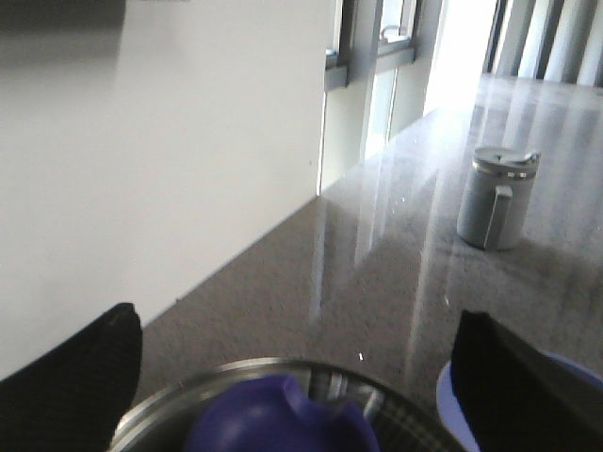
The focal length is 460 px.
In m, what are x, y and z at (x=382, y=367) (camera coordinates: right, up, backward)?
(0.075, -0.150, -0.436)

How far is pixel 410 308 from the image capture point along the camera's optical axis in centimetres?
52.2

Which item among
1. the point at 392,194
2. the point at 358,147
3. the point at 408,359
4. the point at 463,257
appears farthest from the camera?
the point at 358,147

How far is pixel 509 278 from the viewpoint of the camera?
59.3 centimetres

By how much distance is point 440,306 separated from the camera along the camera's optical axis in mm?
529

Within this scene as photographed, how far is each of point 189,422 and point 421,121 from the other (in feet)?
3.826

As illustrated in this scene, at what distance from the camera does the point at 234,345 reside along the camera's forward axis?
17.74 inches

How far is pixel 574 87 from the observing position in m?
1.963

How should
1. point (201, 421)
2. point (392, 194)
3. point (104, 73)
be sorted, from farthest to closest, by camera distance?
1. point (392, 194)
2. point (104, 73)
3. point (201, 421)

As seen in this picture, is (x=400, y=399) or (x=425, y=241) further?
(x=425, y=241)

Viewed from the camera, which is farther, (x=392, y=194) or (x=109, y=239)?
(x=392, y=194)

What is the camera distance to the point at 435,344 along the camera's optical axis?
18.52 inches

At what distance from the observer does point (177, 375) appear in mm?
414

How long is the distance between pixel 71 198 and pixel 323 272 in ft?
1.019

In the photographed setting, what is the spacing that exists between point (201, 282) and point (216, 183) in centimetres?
11.7

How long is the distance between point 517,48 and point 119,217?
217.2 cm

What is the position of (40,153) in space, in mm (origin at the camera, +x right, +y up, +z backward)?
(-183, 37, -328)

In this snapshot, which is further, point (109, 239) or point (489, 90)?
point (489, 90)

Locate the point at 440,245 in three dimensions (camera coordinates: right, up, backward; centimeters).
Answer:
(19.6, -5.4, -66.0)

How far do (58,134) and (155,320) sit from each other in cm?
21.8

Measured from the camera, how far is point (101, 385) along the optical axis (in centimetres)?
9.1

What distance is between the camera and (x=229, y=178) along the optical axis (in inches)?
21.43

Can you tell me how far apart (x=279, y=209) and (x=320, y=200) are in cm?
11.1
